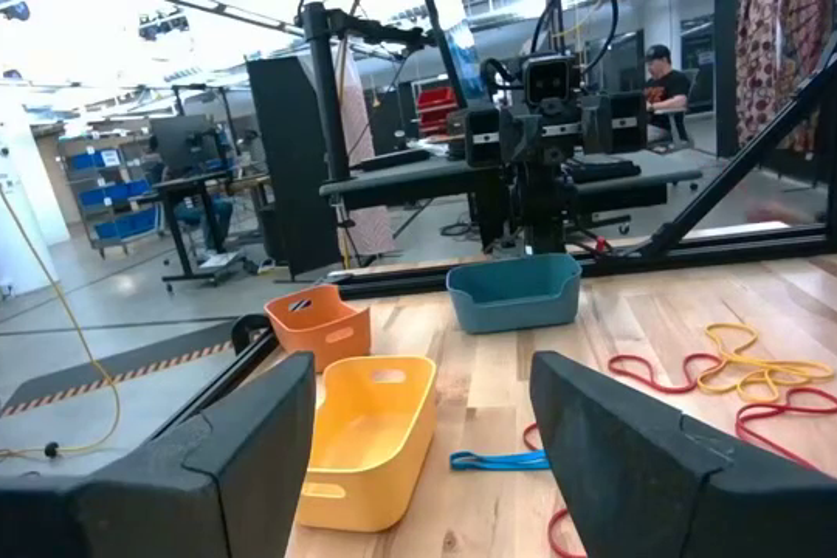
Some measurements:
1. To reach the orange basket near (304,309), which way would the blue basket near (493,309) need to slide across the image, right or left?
left
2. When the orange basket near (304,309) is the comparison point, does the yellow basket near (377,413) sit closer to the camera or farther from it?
closer
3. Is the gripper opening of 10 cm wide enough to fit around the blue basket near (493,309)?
no
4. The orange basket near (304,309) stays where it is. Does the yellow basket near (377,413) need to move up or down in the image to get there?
up
